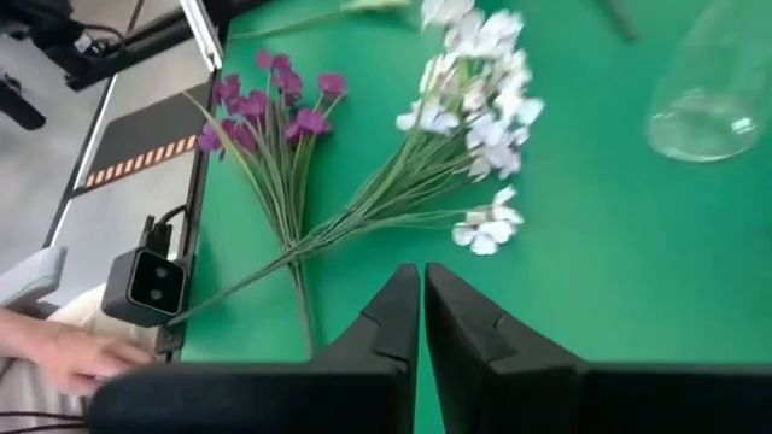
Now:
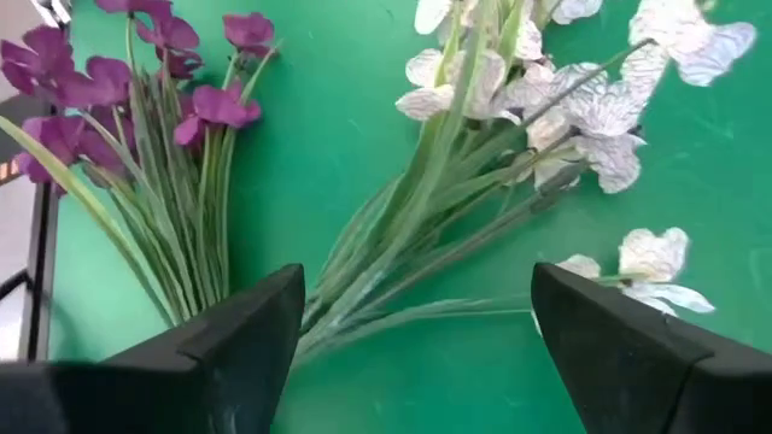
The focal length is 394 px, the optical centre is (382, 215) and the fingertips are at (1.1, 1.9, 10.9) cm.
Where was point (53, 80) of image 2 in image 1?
[232, 100]
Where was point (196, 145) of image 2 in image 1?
[294, 140]
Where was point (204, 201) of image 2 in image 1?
[296, 169]
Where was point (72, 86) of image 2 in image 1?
[240, 103]
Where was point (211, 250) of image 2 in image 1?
[296, 195]
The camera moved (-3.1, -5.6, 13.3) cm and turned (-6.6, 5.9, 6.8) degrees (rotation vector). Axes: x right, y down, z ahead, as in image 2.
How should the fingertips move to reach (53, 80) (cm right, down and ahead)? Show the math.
Same point in image 1: (232, 100)
Lens distortion: small
With the camera's turn undone = (232, 100) rotated by (6.6, -5.9, -6.8) degrees = (159, 65)
Disparity in x = 159 - 53 = 106 px
Pixels from centre = 159 - 382 = -223 px
Depth = (focal length × move right - pixels from centre × move ahead) / disparity = (394 × (-3.1) - (-223) × 13.3) / 106 = (-1221.4 - (-2965.9)) / 106 = 1744.5 / 106 = 16.5 cm
Right of the camera ≈ -14.0 cm
Down from the camera ≈ -5.8 cm
Offset = (right, down, depth) - fingertips = (-14.0, -5.8, 16.5) - (1.1, 1.9, 10.9) = (-15.1, -7.7, 5.6) cm
Between the fingers? no
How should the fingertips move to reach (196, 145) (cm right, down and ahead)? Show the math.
Same point in image 1: (294, 140)
Lens distortion: small
With the camera's turn undone = (294, 140) rotated by (6.6, -5.9, -6.8) degrees = (235, 103)
Disparity in y = 103 - 145 = -42 px
Pixels from centre = 103 - 215 = -112 px
Depth = (focal length × move down - pixels from centre × move ahead) / disparity = (394 × (-5.6) - (-112) × 13.3) / (-42) = (-2206.4 - (-1489.6)) / (-42) = -716.8 / (-42) = 17.1 cm
Right of the camera = (x - centre x) × depth / focal length = (196 - 382) × 17.1 / 394 = -8.1 cm
Down from the camera = (y - centre y) × depth / focal length = (145 - 215) × 17.1 / 394 = -3.0 cm
Offset = (right, down, depth) - fingertips = (-8.1, -3.0, 17.1) - (1.1, 1.9, 10.9) = (-9.2, -4.9, 6.2) cm
Between the fingers? no
